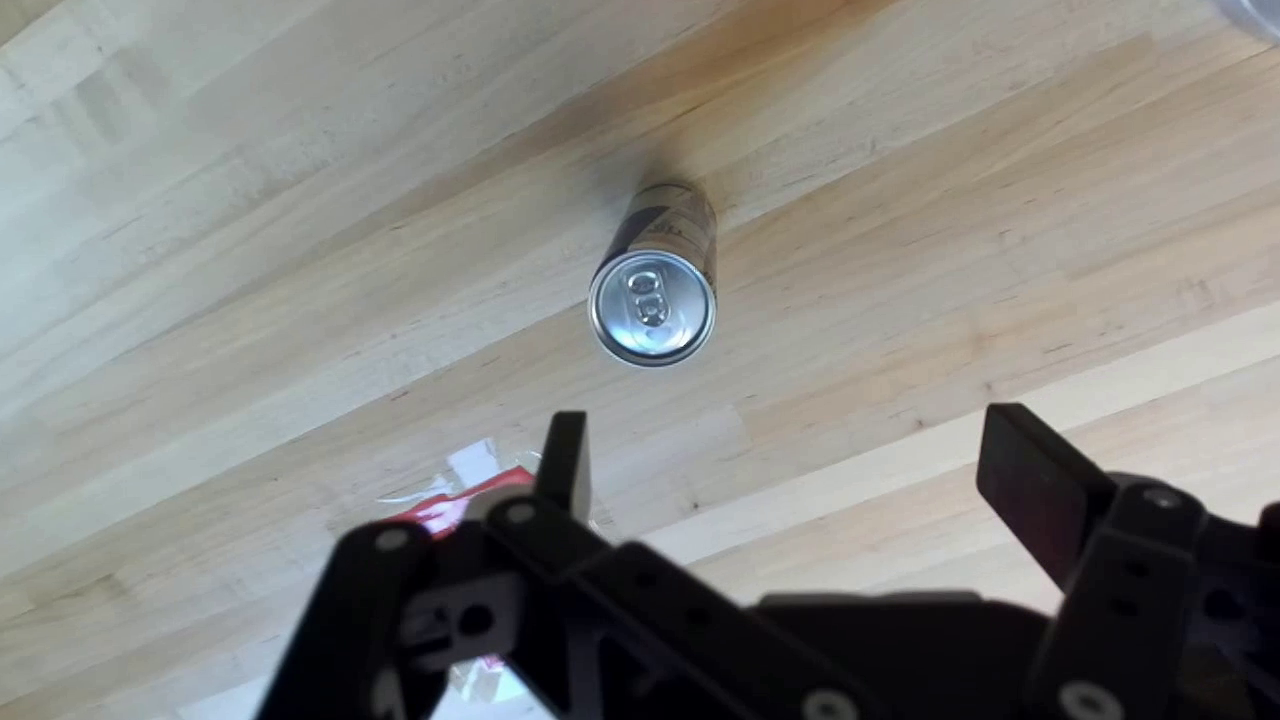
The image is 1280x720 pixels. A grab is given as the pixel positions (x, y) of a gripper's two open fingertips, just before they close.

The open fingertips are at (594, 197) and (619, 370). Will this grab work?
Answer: Yes

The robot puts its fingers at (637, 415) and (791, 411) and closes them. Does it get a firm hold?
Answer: No

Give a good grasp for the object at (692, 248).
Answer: [[573, 266], [737, 305]]

